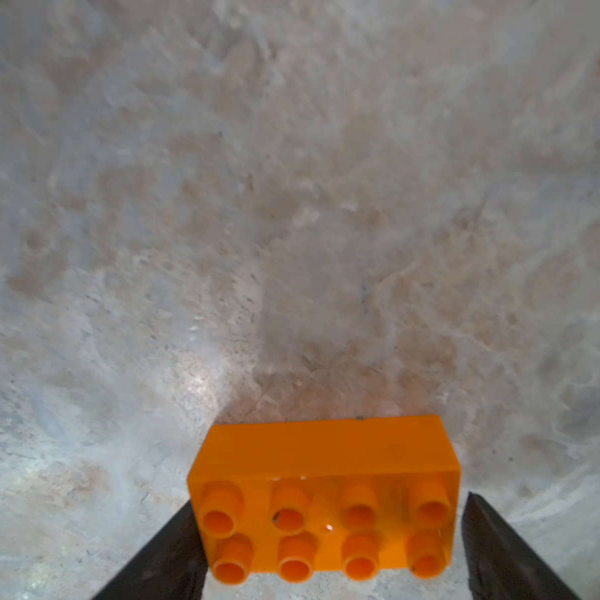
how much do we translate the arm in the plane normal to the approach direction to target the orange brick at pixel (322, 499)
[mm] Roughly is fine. left by 2, up by 17
